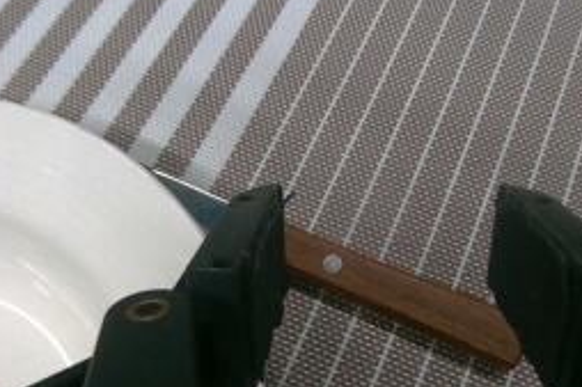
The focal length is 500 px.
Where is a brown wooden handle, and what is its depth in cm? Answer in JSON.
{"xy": [443, 312], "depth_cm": 15.0}
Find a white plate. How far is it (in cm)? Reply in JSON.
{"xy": [24, 227], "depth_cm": 13.4}
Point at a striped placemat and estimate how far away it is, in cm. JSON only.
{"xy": [386, 74], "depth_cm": 19.0}
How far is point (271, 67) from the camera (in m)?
0.188
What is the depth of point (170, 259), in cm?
12.7
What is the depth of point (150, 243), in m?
0.128
